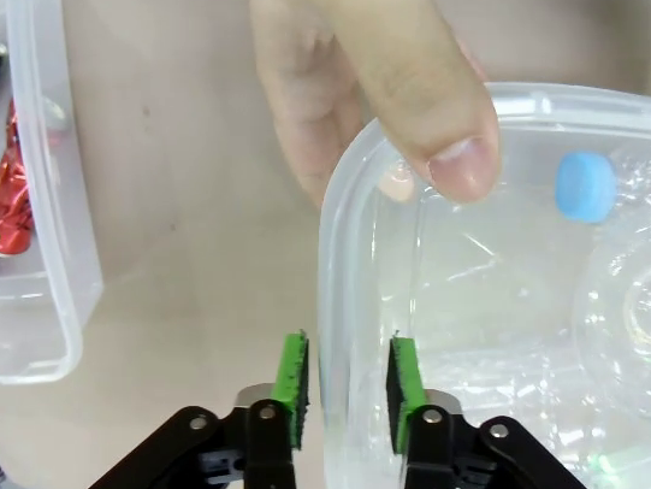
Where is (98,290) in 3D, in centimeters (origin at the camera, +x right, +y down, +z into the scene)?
(-19.5, 3.9, 33.8)

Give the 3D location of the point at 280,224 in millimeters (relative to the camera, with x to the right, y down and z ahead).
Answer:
(-34, -15, 329)

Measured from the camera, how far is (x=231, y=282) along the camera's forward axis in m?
0.342

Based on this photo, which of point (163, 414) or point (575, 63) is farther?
point (163, 414)

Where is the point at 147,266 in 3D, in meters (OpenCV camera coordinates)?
(-0.145, 0.017, 0.334)

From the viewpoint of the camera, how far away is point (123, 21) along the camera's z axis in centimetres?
27.4

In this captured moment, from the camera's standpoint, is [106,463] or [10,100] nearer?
[10,100]

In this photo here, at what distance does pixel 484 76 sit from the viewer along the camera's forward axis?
300 mm

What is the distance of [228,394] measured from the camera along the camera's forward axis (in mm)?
376

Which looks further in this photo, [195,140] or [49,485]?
[49,485]

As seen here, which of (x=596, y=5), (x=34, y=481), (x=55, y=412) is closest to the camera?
(x=596, y=5)

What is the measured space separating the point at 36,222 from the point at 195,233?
0.426 feet

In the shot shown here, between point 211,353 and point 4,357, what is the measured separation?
0.179m

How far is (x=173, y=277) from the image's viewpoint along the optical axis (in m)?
0.338

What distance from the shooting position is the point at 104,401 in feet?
1.232

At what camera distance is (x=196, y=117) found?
30.1cm

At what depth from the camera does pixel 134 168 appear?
1.016 feet

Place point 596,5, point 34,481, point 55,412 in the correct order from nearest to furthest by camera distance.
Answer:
point 596,5 → point 55,412 → point 34,481

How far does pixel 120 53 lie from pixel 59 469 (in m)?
0.462

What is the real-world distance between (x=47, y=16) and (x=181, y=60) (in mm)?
127

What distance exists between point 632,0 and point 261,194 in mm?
373

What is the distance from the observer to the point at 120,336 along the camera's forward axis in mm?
354

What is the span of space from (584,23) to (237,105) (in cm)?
29.1
